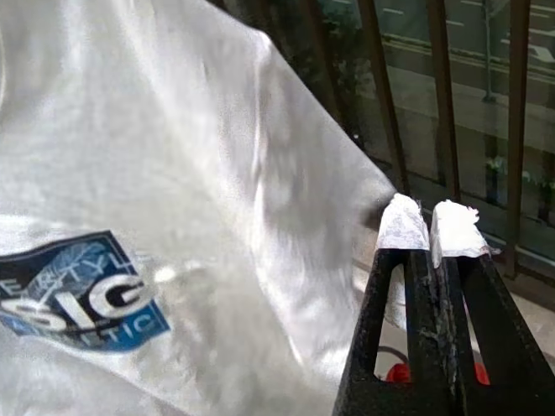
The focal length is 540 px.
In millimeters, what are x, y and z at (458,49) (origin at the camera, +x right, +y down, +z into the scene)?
(273, -240, 793)

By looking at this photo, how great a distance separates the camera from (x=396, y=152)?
106.5 centimetres

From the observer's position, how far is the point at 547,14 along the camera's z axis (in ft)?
2.130

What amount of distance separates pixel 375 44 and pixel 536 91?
28.3 centimetres

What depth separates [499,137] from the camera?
0.861 metres

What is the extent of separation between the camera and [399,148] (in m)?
1.064

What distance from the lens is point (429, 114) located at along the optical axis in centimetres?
94.7

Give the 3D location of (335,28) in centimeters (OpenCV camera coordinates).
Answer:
(10.4, -31.5, 96.2)

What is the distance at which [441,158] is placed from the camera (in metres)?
1.006

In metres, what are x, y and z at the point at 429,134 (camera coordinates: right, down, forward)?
(0.283, -0.138, 0.986)

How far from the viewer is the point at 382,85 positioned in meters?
0.960

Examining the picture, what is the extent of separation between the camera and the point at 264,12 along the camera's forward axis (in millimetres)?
1065

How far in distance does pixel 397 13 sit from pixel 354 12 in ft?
0.296

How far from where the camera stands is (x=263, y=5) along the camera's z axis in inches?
41.44
